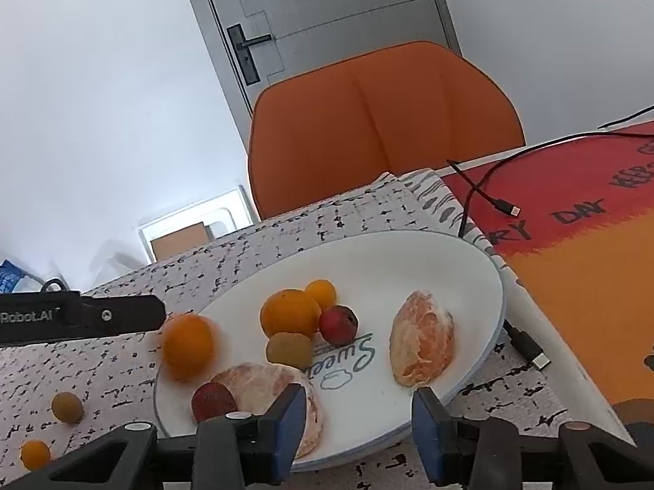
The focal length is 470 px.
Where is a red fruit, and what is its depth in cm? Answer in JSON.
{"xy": [337, 324], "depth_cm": 28.3}
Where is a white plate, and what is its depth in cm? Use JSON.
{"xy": [375, 270], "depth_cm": 32.5}
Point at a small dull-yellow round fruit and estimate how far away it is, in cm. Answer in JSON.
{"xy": [324, 293], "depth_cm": 30.2}
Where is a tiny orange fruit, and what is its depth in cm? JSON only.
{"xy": [188, 341], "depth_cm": 25.8}
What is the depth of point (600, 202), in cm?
37.0
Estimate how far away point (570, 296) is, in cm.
27.7
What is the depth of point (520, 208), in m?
0.404
